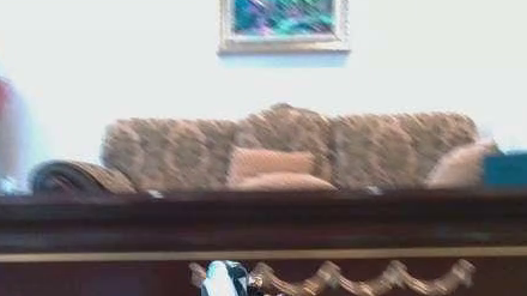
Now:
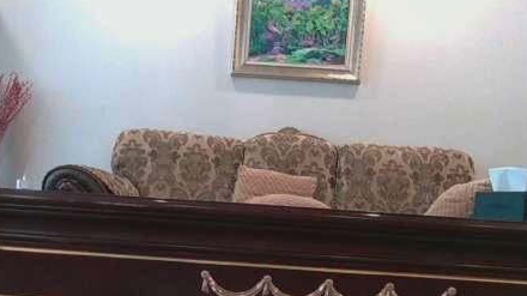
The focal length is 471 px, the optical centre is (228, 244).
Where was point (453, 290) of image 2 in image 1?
[466, 264]
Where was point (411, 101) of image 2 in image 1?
[404, 65]
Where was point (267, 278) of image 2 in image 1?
[265, 268]
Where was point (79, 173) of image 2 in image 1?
[67, 168]
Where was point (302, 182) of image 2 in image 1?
[298, 159]
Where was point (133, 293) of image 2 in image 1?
[124, 295]
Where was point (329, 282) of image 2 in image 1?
[332, 266]
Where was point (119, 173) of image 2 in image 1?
[109, 165]
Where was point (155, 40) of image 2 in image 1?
[135, 24]
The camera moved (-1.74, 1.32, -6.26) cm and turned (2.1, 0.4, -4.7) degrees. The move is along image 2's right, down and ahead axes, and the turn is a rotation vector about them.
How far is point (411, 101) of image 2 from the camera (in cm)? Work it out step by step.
In image 1: (404, 65)
Lens distortion: small
Without the rotation = (404, 65) rotated by (-2.1, -0.4, 4.7) degrees = (411, 99)
Shift in y = 99 - 101 = -2 px, too small to triangulate
Depth by eye ≈ 291.9 cm
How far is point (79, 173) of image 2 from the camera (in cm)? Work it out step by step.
In image 1: (67, 168)
Lens distortion: small
Without the rotation = (67, 168) rotated by (-2.1, -0.4, 4.7) degrees = (70, 172)
Shift in x = 70 - 79 = -9 px, too small to triangulate
Depth by eye ≈ 210.1 cm
